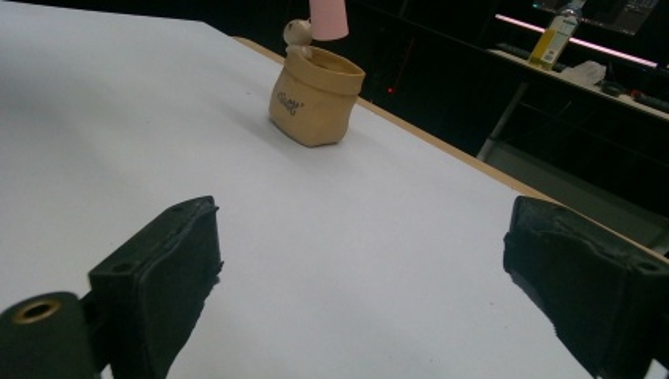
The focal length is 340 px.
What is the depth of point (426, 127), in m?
1.789
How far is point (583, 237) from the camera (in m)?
0.071
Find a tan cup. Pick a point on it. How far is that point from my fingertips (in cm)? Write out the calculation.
Where the fingertips would meet: at (360, 209), depth ≈ 11.2 cm
Tan cup: at (319, 82), depth ≈ 30.1 cm
Ahead = object depth - fingertip depth = 30.1 - 11.2 = 18.9 cm
Right of the fingertips ≈ -2.1 cm
Down from the fingertips ≈ -10.0 cm
Distance = sqrt(ahead^2 + right^2 + down^2) = sqrt(18.9^2 + (-2.1)^2 + (-10.0)^2) = 21.5 cm
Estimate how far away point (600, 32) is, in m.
1.256
